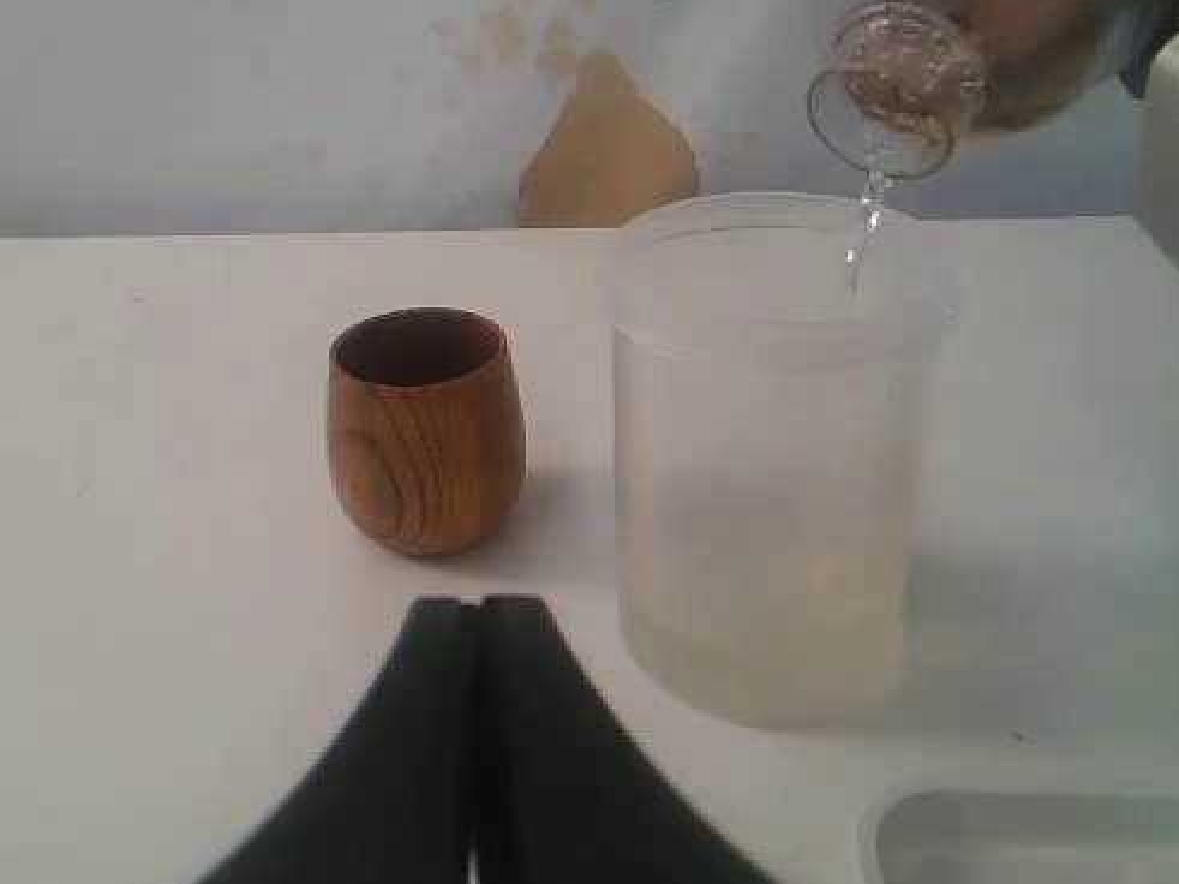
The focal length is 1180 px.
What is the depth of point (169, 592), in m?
0.437
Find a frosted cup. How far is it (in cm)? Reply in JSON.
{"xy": [774, 464], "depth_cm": 31.8}
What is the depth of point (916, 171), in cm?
26.4
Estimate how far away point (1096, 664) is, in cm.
38.0
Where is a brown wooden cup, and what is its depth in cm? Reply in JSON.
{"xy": [426, 423], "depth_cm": 40.2}
